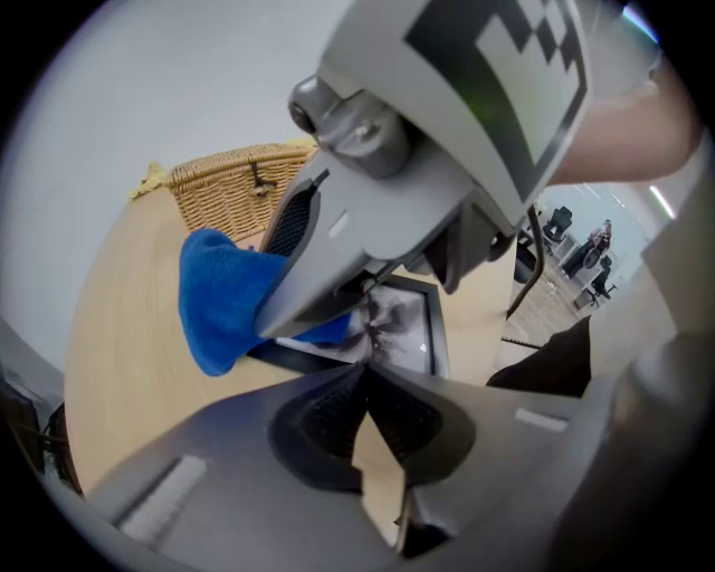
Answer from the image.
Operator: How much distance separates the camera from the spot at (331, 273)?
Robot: 6.9 cm.
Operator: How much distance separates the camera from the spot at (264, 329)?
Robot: 10.3 cm.
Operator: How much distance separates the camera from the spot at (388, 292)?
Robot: 16.7 cm.
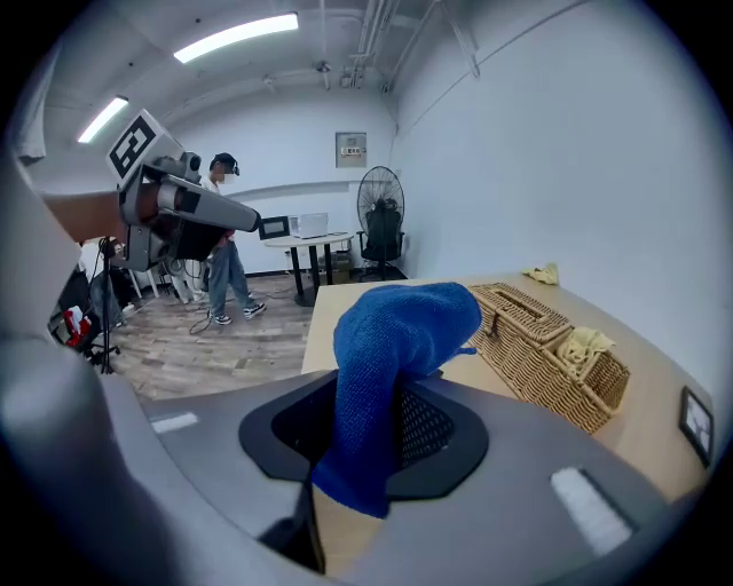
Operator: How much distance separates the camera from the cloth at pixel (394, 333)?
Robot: 9.5 cm.
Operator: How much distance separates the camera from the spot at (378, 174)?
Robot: 172.6 cm.
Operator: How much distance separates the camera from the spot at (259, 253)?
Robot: 265.9 cm.
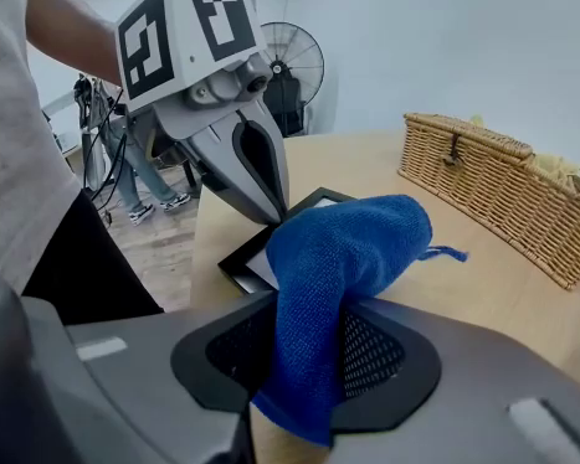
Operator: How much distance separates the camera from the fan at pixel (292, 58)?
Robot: 130.2 cm.
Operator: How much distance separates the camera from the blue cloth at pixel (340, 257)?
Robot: 8.9 cm.
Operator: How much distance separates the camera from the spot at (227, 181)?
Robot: 13.2 cm.
